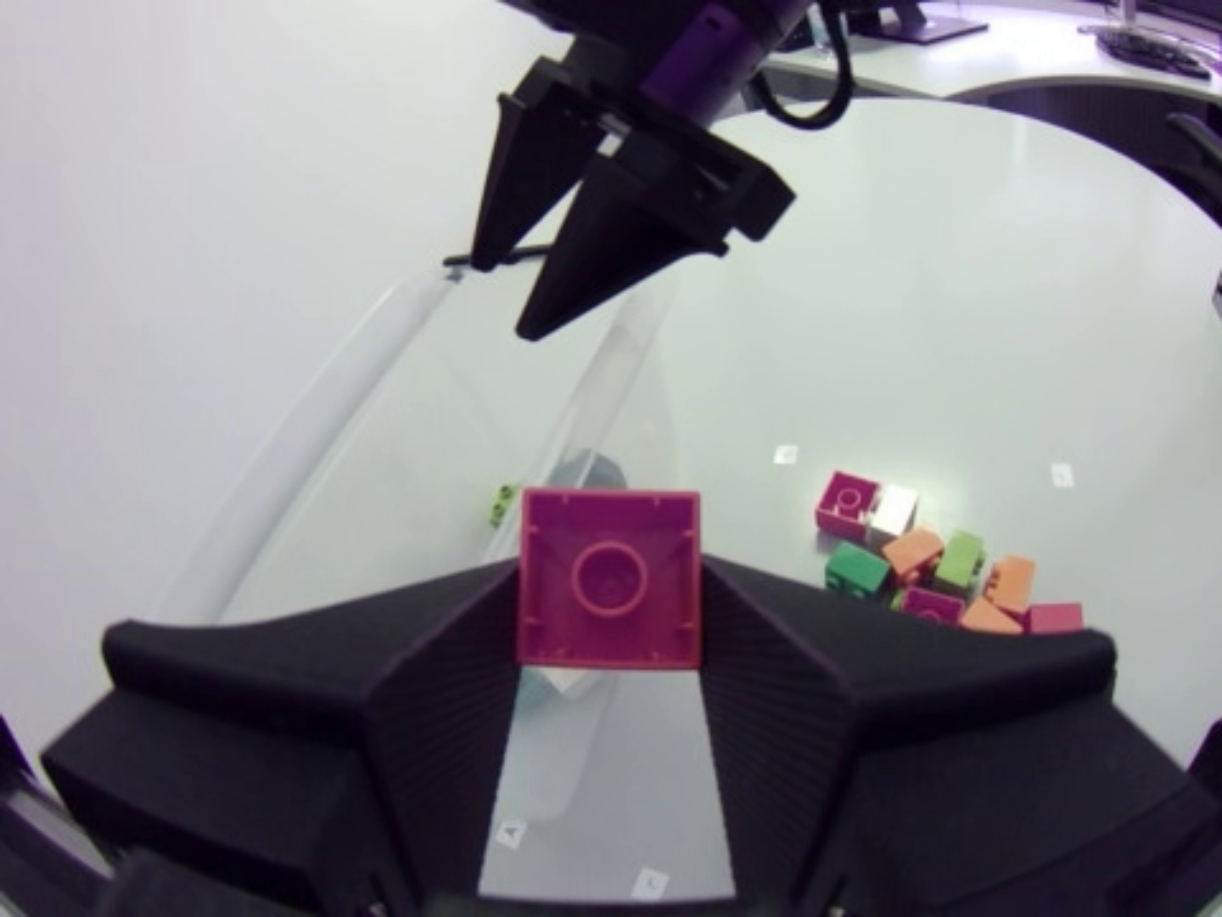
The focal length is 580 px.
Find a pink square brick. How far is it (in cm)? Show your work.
Pixel: (612, 538)
Opposite edges: (608, 492), (608, 666)
Size in the image = 666 - 492 = 174 px
Actual size ~ 3.1 cm
Distance = focal length * actual size / size in the image = 580 * 3.1 / 174 = 10.3 cm
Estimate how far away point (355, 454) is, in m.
0.315
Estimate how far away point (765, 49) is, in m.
0.180
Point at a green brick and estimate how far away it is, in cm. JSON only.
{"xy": [854, 571], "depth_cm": 27.4}
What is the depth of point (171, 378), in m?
0.424
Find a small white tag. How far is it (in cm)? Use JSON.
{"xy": [650, 880], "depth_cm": 22.0}
